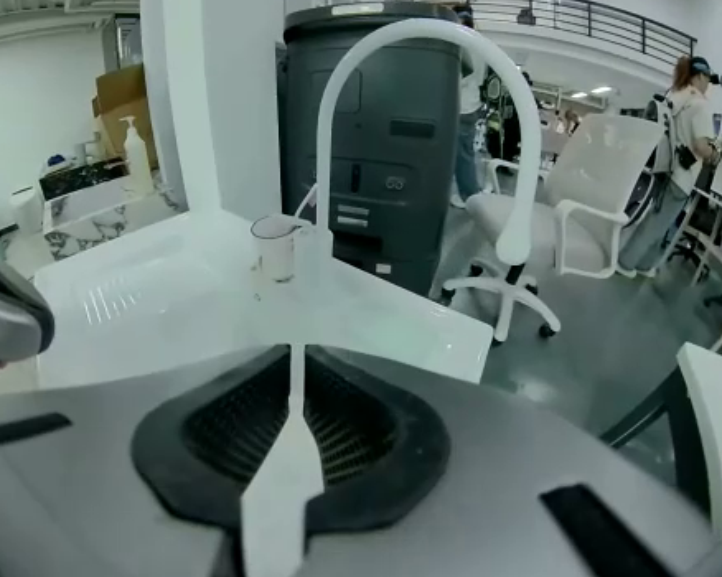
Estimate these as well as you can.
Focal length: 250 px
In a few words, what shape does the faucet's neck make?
an upside-down U

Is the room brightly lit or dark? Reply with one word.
bright

Could you figure out which of the cup at (x=276, y=249) and the tall white arched faucet at (x=431, y=30) is farther away?
the cup

For this image, determine the depth of the point at (x=432, y=43).
around 44.0 centimetres

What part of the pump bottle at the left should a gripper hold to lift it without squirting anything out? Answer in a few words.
the body, below the pump

